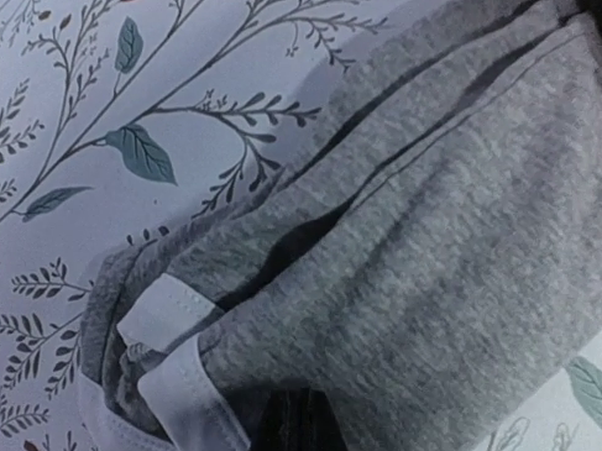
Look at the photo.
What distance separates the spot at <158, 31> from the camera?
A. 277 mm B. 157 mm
B
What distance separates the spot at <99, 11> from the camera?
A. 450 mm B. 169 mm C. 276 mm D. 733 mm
B
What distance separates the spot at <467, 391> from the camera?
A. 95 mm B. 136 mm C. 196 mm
A
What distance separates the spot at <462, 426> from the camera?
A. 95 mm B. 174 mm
A
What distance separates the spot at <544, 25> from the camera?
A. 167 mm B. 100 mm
B
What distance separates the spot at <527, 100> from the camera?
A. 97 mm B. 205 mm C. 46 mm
A
